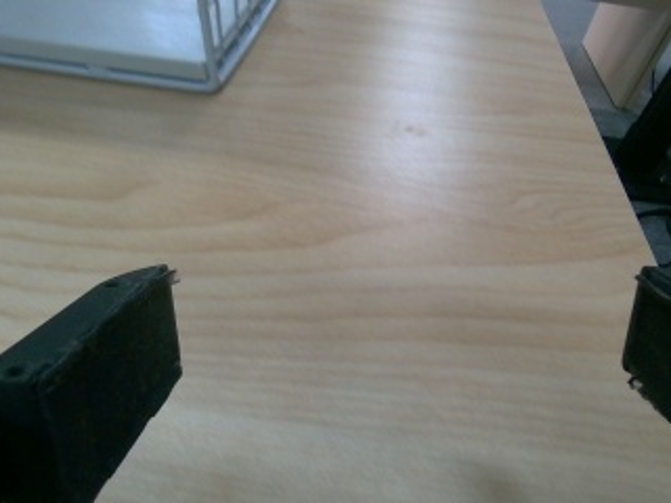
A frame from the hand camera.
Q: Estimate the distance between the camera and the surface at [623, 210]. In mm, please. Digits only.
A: 184
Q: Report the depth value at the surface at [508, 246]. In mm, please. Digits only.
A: 167
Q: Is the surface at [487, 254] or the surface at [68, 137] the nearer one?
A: surface at [487, 254]
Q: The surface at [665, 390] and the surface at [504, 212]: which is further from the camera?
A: surface at [504, 212]
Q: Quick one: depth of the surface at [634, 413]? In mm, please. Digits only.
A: 125
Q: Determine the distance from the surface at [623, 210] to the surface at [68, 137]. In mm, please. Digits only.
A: 238
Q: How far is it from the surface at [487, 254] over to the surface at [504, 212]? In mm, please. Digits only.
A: 26
